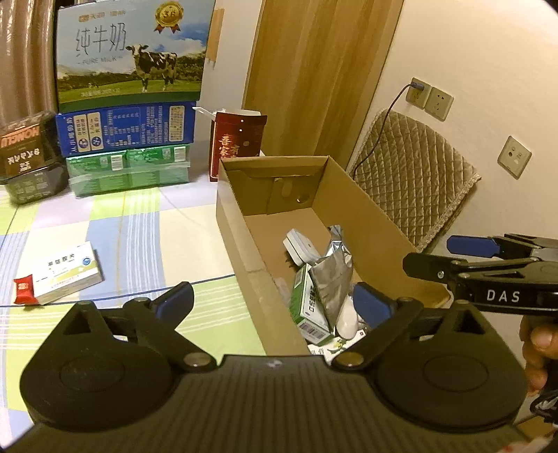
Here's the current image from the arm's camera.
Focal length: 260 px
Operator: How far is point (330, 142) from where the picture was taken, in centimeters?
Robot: I'd say 93.7 cm.
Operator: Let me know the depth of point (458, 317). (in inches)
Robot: The camera is 2.8 in from point (458, 317).
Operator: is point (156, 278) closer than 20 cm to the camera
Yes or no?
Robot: no
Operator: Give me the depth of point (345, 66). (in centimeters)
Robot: I'd say 72.0 cm.
